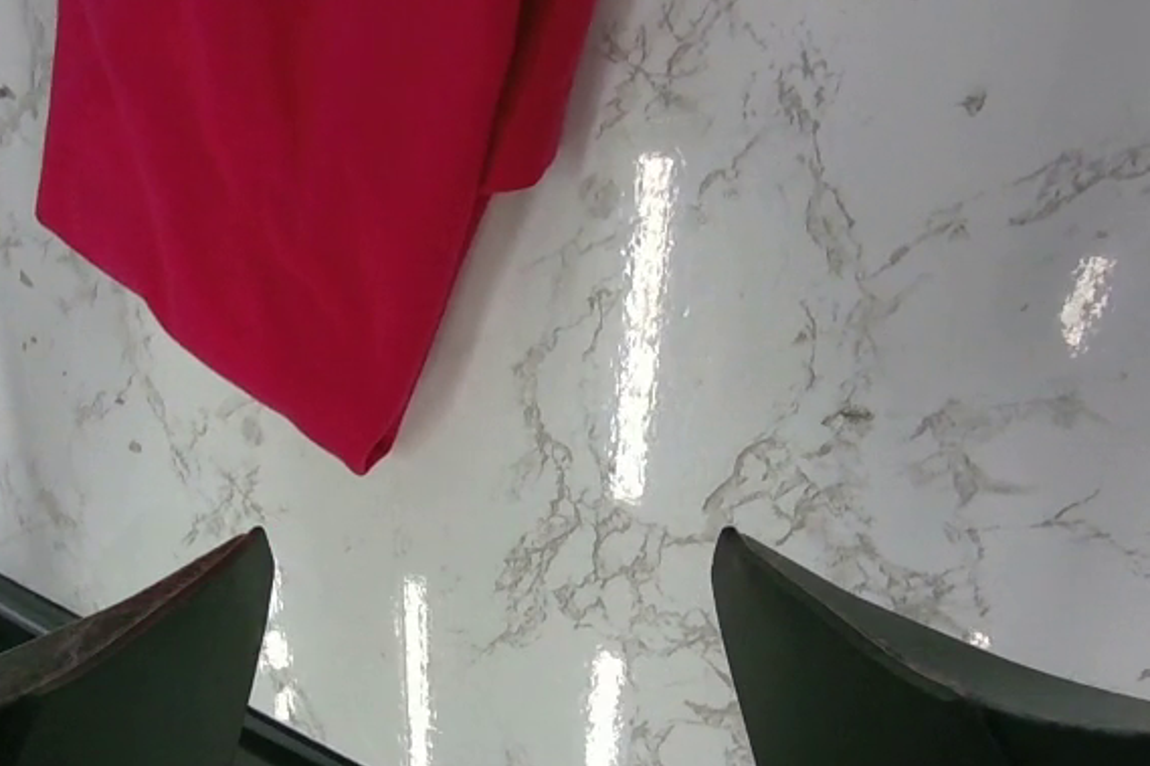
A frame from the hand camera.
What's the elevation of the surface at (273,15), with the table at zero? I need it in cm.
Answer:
4.0 centimeters.
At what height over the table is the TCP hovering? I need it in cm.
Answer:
11.5 centimeters.
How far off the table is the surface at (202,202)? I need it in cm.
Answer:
4.0 centimeters.
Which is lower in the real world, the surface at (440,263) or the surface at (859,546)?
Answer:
The surface at (859,546).
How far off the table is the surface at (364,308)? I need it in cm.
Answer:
3.3 centimeters.
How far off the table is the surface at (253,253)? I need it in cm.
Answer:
3.6 centimeters.
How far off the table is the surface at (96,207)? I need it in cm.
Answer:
3.3 centimeters.
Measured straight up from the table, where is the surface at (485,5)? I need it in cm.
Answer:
4.1 centimeters.
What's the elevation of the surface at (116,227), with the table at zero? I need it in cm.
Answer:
3.3 centimeters.
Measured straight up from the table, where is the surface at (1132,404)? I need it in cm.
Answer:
0.0 centimeters.
